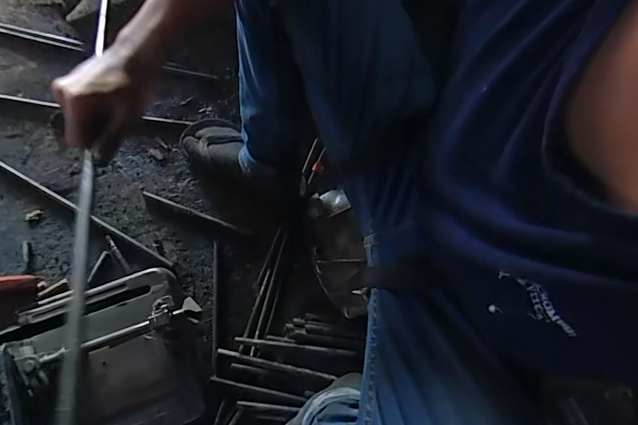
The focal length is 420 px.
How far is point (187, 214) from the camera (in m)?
0.790
